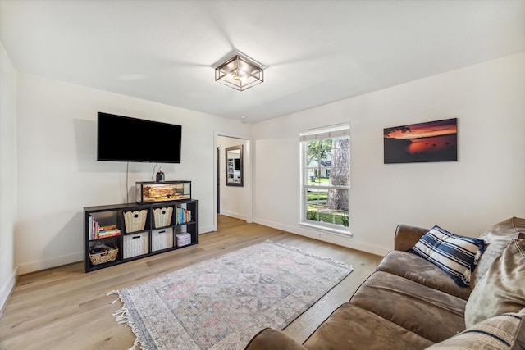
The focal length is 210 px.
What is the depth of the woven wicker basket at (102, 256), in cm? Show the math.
Edges: (89, 259), (118, 252)
True size: about 38.4 cm
Size in the image = sqrt((118 - 89)^2 + (259 - 252)^2) = 30 px
Distance = focal length * true size / size in the image = 210 * 38.4 / 30 = 268.8 cm
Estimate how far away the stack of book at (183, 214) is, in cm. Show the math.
Edges: (180, 207), (180, 224)
True size: about 29.2 cm
Size in the image = 224 - 207 = 17 px
Distance = focal length * true size / size in the image = 210 * 29.2 / 17 = 360.7 cm
